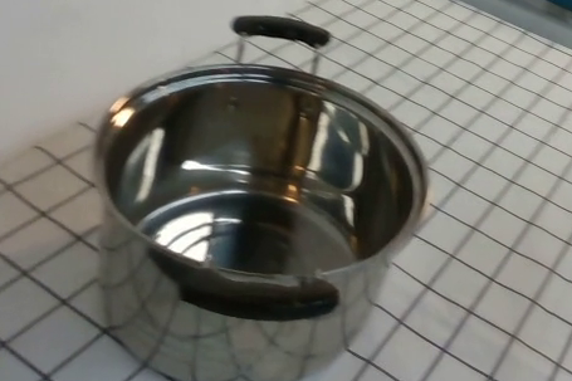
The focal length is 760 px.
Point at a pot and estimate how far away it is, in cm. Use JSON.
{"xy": [262, 189], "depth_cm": 63.8}
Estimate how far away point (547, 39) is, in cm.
112.4
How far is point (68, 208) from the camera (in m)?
0.62
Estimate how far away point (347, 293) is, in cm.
48.8
